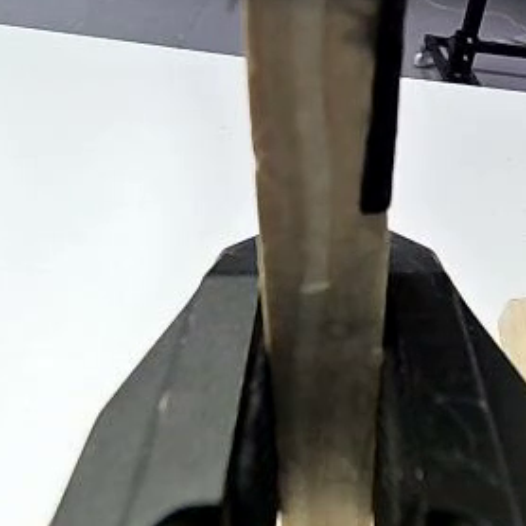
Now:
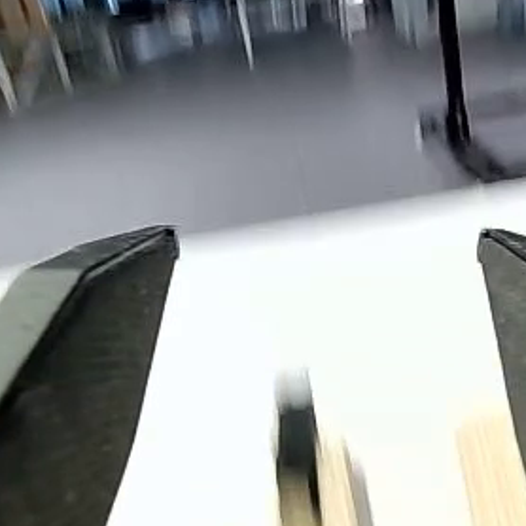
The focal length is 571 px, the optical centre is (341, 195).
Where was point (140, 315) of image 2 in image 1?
on the gripper
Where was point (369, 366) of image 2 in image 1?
hidden
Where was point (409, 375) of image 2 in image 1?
[432, 234]
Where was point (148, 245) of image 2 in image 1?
on the gripper
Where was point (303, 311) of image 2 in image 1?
hidden
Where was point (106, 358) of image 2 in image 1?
on the gripper
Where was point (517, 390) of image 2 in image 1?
on the gripper
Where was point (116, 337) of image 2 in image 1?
on the gripper
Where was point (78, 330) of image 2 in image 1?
on the gripper
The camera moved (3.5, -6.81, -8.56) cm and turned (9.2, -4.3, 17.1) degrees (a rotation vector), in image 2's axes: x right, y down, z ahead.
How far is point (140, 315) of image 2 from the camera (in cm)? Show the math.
In image 1: it moves with the camera, so can't triangulate
Depth: about 8.5 cm
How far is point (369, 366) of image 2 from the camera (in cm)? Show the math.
In image 1: hidden, so can't triangulate
Depth: about 38.3 cm
